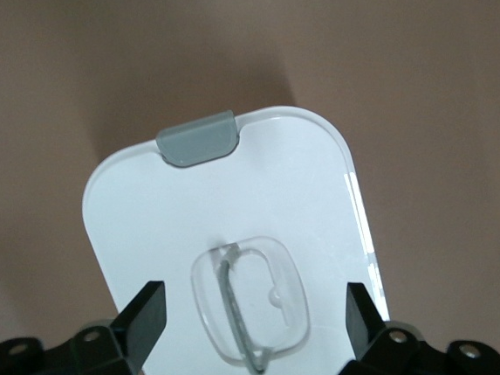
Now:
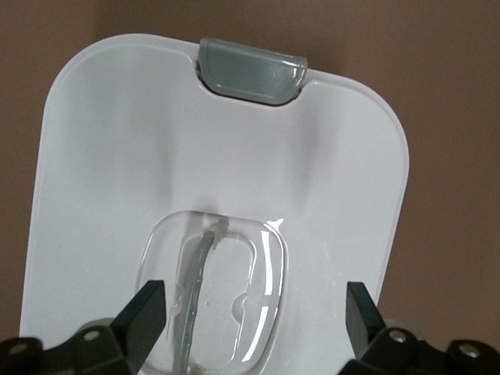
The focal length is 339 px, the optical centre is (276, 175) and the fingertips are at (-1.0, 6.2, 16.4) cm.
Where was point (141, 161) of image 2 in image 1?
[160, 233]
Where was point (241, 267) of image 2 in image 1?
[262, 271]
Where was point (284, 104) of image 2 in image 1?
[232, 151]
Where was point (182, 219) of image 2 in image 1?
[207, 257]
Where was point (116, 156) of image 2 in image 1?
[143, 238]
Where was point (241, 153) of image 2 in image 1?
[221, 197]
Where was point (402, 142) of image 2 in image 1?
[334, 137]
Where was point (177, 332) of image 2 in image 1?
[233, 332]
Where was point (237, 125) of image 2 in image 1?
[209, 180]
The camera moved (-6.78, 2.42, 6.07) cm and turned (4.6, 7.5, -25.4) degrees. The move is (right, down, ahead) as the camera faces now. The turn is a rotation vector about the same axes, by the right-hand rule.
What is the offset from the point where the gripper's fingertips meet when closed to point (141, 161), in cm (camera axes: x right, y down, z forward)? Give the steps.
In image 1: (160, 233)
Lens distortion: small
Corrected for the turn = (160, 233) rotated by (-4.6, -7.5, 25.4) degrees = (86, 195)
Shift in x = 86 - 141 = -55 px
Pixels from centre = 86 - 276 = -190 px
Depth = (focal length * move right - pixels from centre * move ahead) / shift = (339 * (-6.78) - (-190) * 6.07) / (-55) = (-2298.42 - (-1153.3)) / (-55) = -1145.12 / (-55) = 20.8 cm
Right of the camera = (x - centre x) * depth / focal length = (141 - 276) * 20.8 / 339 = -8.3 cm
Down from the camera = (y - centre y) * depth / focal length = (161 - 175) * 20.8 / 339 = -0.9 cm
From the fingertips = (right, down, depth) - fingertips = (-8.3, -0.9, 20.8) - (-1.0, 6.2, 16.4) = (-7.3, -7.1, 4.4) cm
Between the fingers? no
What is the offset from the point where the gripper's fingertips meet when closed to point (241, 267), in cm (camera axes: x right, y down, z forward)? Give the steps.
In image 1: (262, 271)
Lens distortion: small
Corrected for the turn = (262, 271) rotated by (-4.6, -7.5, 25.4) degrees = (169, 277)
Shift in x = 169 - 241 = -72 px
Pixels from centre = 169 - 276 = -107 px
Depth = (focal length * move right - pixels from centre * move ahead) / shift = (339 * (-6.78) - (-107) * 6.07) / (-72) = (-2298.42 - (-649.49)) / (-72) = -1648.93 / (-72) = 22.9 cm
Right of the camera = (x - centre x) * depth / focal length = (241 - 276) * 22.9 / 339 = -2.4 cm
Down from the camera = (y - centre y) * depth / focal length = (267 - 175) * 22.9 / 339 = 6.2 cm
From the fingertips = (right, down, depth) - fingertips = (-2.4, 6.2, 22.9) - (-1.0, 6.2, 16.4) = (-1.4, 0.0, 6.5) cm
Between the fingers? no
